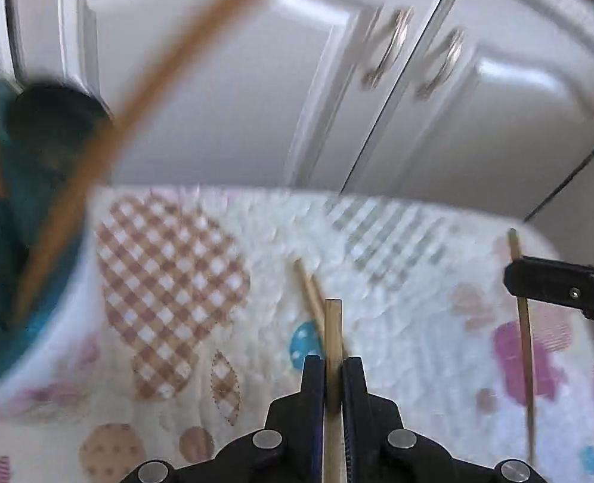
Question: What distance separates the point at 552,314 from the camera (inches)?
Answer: 11.7

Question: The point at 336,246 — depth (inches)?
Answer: 10.9

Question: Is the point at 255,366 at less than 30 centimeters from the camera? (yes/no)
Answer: Yes.

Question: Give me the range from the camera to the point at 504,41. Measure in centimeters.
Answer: 34.6

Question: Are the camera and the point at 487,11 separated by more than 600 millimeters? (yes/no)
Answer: No.

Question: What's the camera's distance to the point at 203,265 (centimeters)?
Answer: 24.0

